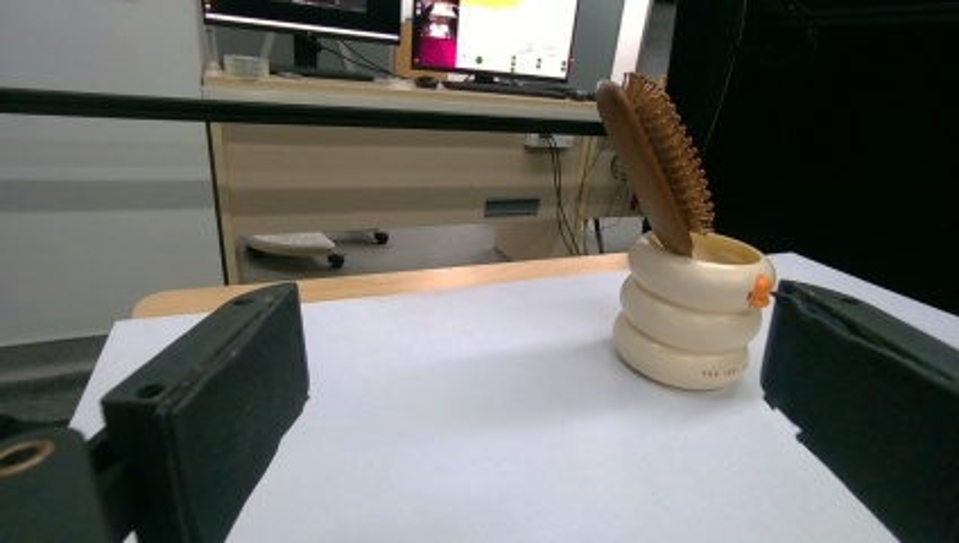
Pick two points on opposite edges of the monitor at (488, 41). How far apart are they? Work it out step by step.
True span: about 60.8 cm
Edges: (412, 41), (571, 41)
Span in the image = 571 - 412 = 159 px
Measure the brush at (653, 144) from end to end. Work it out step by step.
True span: about 10.3 cm
Edges: (627, 86), (691, 228)
Span in the image = sqrt((691 - 627)^2 + (228 - 86)^2) = 156 px
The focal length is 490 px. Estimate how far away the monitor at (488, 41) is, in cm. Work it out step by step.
Depth = focal length * true span / span in the image = 490 * 60.8 / 159 = 187.4 cm
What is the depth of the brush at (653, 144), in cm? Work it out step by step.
Depth = focal length * true span / span in the image = 490 * 10.3 / 156 = 32.4 cm
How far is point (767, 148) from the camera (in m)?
1.517
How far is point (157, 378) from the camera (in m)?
0.062
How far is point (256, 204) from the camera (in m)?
1.381
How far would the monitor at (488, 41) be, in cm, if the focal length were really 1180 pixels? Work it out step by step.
Depth = focal length * true span / span in the image = 1180 * 60.8 / 159 = 451.2 cm
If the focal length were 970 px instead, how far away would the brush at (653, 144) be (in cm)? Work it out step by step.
Depth = focal length * true span / span in the image = 970 * 10.3 / 156 = 64.0 cm
